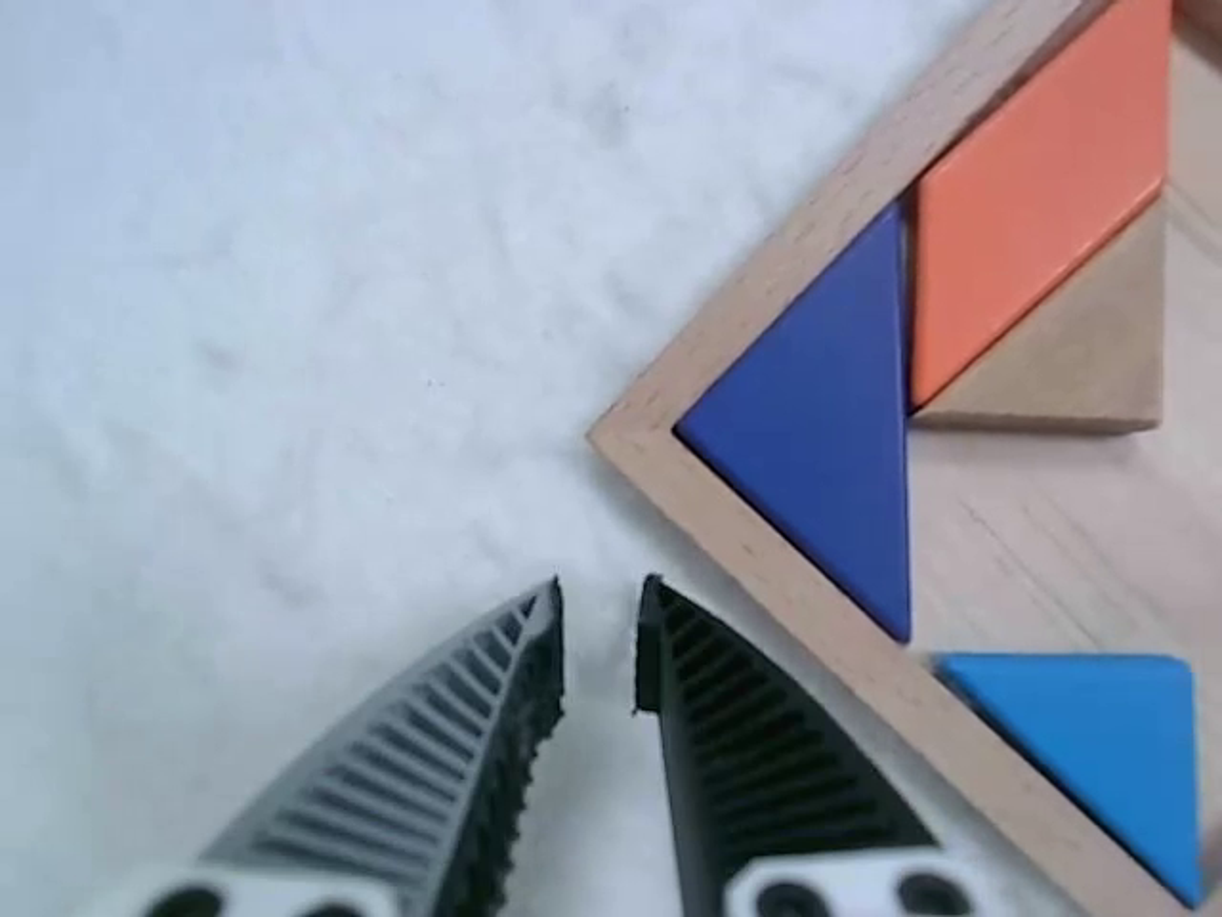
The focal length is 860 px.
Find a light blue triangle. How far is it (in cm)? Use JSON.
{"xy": [1098, 734], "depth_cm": 12.3}
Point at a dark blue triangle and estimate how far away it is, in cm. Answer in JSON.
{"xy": [820, 419], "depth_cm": 12.9}
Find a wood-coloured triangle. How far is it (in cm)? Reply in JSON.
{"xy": [1070, 365], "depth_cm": 12.4}
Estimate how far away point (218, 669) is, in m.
0.148
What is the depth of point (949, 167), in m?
0.127
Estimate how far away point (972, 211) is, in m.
0.126
